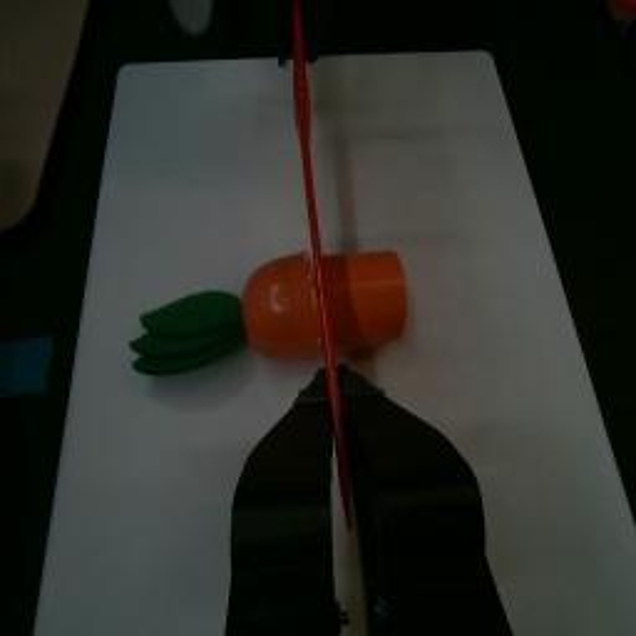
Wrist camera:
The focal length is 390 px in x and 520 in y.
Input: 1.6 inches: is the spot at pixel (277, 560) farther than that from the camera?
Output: Yep
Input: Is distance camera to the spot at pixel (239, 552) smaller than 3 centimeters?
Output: Nope
